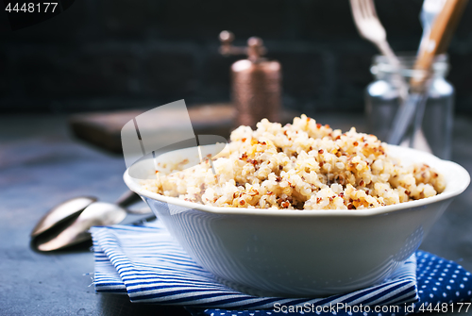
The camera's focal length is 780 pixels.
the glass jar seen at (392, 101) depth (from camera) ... 0.75 m
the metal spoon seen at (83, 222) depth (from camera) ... 0.53 m
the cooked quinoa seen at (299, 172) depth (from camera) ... 0.41 m
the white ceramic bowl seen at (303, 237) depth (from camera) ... 0.39 m
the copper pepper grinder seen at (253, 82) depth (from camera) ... 0.84 m
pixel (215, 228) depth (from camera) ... 0.40 m
